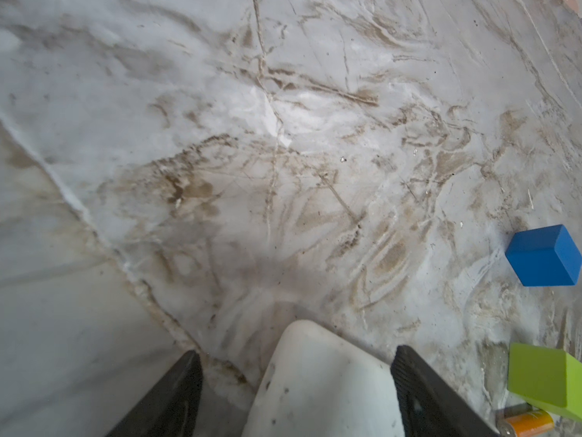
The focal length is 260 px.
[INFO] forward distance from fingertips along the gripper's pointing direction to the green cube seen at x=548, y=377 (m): 0.036
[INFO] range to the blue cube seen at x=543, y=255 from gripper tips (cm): 19.5
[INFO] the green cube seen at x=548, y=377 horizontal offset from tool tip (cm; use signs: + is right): 15.2
